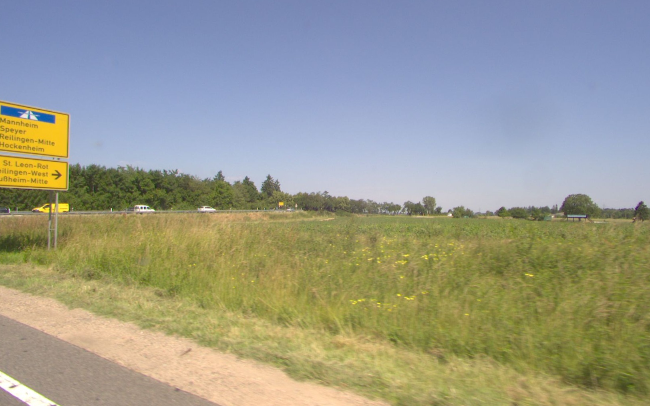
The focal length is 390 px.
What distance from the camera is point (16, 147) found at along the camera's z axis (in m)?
11.9

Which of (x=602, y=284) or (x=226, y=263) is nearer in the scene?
(x=602, y=284)

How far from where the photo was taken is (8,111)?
11.7m

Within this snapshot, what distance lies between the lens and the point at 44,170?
1243cm

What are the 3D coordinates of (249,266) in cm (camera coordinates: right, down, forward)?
(-153, 124, 809)

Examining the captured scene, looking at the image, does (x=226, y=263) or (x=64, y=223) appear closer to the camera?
(x=226, y=263)

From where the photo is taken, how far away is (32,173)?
12.2 metres

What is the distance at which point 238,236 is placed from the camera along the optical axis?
33.1ft

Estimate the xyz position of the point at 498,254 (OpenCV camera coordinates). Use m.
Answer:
(3.42, 0.96, 7.59)

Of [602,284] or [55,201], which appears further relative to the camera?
[55,201]

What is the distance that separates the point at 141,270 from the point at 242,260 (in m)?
2.24

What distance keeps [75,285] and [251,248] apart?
3889 millimetres

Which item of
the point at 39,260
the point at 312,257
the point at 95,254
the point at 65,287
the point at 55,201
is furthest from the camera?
the point at 55,201

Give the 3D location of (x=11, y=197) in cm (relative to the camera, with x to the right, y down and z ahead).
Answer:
(-5558, -83, 7243)

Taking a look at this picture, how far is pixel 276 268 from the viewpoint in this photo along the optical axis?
25.3 feet

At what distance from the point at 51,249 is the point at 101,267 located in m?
3.44

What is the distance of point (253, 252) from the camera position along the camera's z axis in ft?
32.2

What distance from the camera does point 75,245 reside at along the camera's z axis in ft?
35.4

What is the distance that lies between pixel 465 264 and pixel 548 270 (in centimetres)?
151

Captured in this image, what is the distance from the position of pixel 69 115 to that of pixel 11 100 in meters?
1.56

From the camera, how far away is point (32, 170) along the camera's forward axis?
12186 millimetres

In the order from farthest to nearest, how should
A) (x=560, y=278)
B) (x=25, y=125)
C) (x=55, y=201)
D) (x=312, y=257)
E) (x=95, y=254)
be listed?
1. (x=55, y=201)
2. (x=25, y=125)
3. (x=95, y=254)
4. (x=312, y=257)
5. (x=560, y=278)

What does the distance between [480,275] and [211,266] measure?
576cm
